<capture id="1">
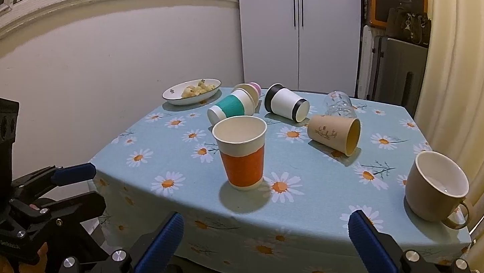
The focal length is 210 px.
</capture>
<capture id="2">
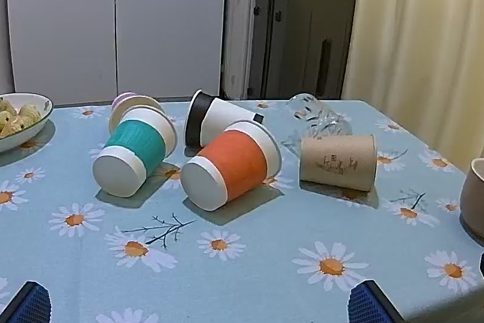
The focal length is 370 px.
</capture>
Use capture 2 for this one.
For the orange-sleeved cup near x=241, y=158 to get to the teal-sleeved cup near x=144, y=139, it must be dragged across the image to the left.
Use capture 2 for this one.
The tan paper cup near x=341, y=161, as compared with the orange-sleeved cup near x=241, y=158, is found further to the right in the image.
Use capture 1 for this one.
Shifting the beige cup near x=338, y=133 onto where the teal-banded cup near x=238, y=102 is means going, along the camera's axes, 18 centimetres left, 8 centimetres up and 11 centimetres forward.
